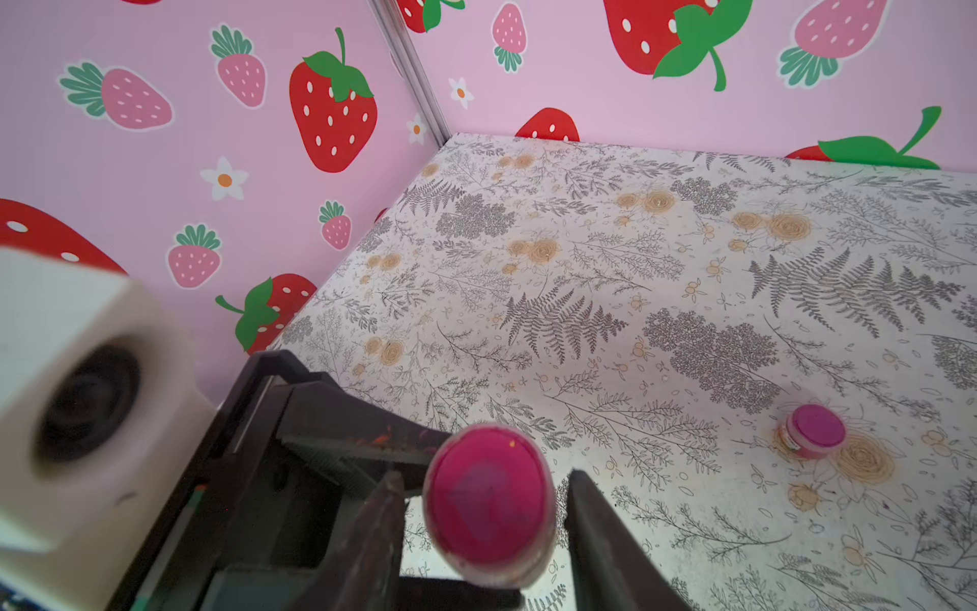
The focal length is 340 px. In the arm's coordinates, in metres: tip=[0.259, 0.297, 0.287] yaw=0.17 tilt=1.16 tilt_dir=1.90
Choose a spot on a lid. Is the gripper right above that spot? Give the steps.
Lid: pixel (486, 484)
Spot straight below the gripper: (484, 495)
Offset right in the picture ≈ 0.006 m
Offset up in the picture ≈ -0.001 m
Picture right, in the arm's axes = (cos(yaw), sin(yaw)) = (cos(0.17), sin(0.17)) = (0.986, 0.169)
Picture up, in the arm's axes = (-sin(yaw), cos(yaw)) = (-0.169, 0.986)
Move = offset right × picture right + offset up × picture up = 0.006 × (0.986, 0.169) + (-0.001) × (-0.169, 0.986) = (0.006, 0.000) m
Goal = tip + move = (0.259, 0.297) + (0.006, 0.000) = (0.265, 0.297) m
Length of the move = √(0.006² + 0.000²) = 0.006 m
Lined up (within 0.02 m)? 0.006 < 0.02, so yes
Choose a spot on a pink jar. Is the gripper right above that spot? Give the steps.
Pink jar: pixel (812, 431)
Spot straight below the gripper: (484, 495)
Offset right in the picture ≈ 0.187 m
Offset up in the picture ≈ 0.073 m
Picture right, in the arm's axes = (cos(yaw), sin(yaw)) = (cos(0.17), sin(0.17)) = (0.986, 0.169)
Picture up, in the arm's axes = (-sin(yaw), cos(yaw)) = (-0.169, 0.986)
Move = offset right × picture right + offset up × picture up = 0.187 × (0.986, 0.169) + 0.073 × (-0.169, 0.986) = (0.172, 0.104) m
Goal = tip + move = (0.259, 0.297) + (0.172, 0.104) = (0.431, 0.401) m
Length of the move = √(0.172² + 0.104²) = 0.201 m
Lined up (within 0.02 m)? 0.201 ≥ 0.02, so no
